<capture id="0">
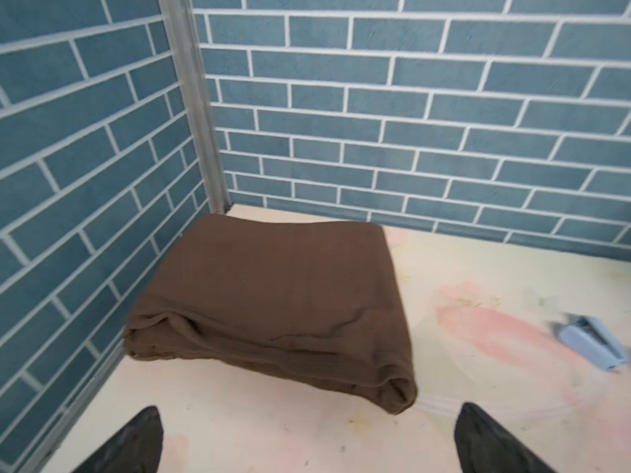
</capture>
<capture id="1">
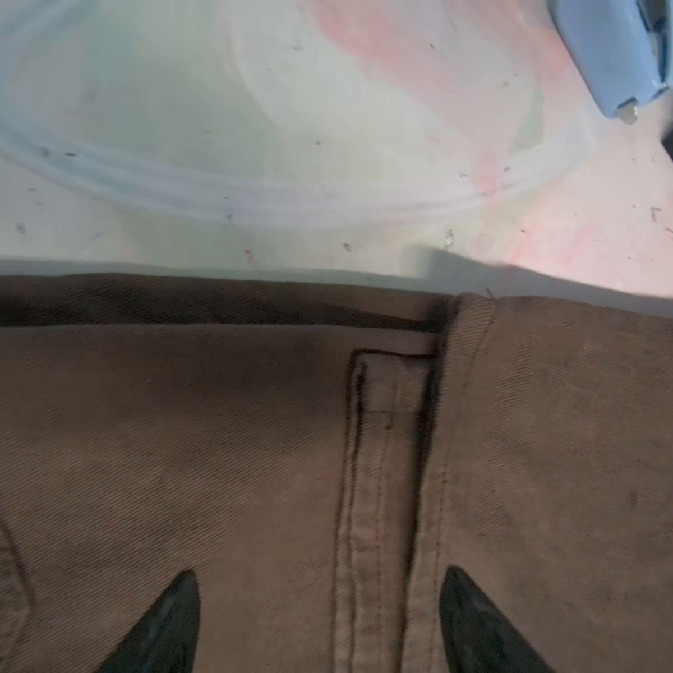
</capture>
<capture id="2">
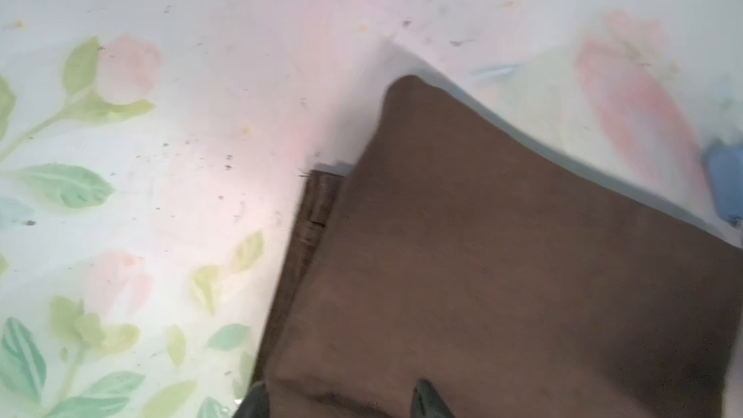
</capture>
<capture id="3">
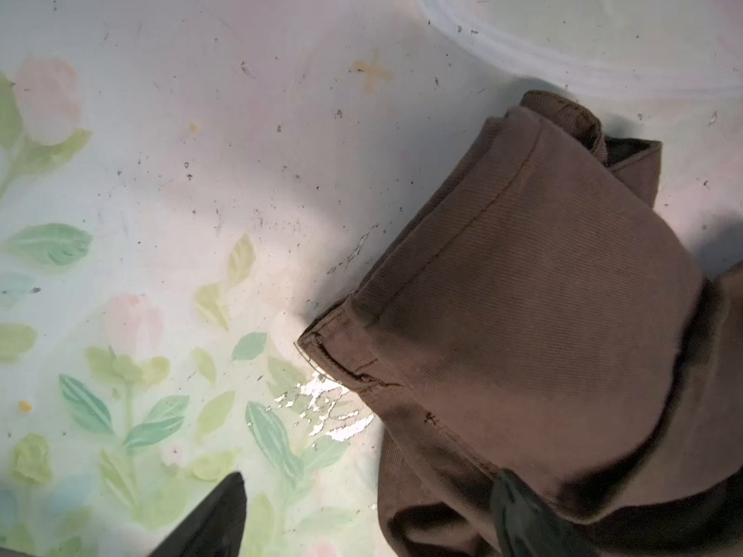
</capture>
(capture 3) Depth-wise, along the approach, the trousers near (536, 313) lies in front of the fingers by 0.07 m.
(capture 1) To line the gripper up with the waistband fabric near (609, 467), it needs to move 0.13 m to the right.
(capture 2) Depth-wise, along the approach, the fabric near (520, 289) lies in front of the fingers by 0.12 m.
